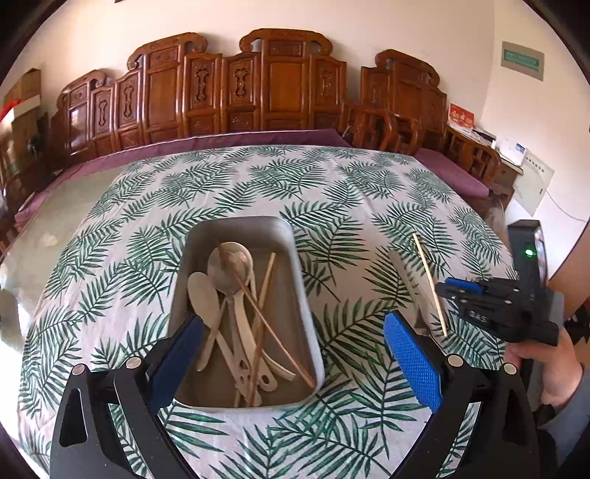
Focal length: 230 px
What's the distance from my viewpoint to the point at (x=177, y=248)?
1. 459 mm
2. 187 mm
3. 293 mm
3
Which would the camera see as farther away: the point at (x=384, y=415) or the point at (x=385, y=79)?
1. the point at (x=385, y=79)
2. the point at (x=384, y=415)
1
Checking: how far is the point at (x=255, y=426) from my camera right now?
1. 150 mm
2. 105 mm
1
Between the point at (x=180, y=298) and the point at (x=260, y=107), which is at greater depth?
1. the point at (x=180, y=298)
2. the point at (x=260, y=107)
2
